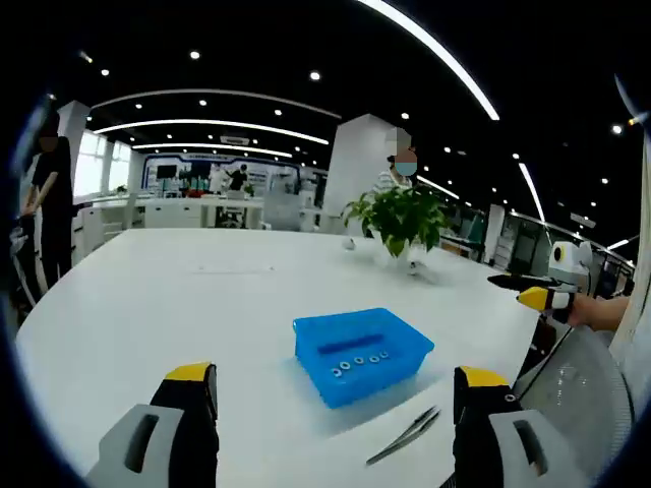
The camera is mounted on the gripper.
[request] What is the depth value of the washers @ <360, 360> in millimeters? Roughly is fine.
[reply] 287 millimeters
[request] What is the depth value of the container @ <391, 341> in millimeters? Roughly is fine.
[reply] 333 millimeters
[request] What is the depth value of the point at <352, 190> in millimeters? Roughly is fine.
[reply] 2984 millimeters
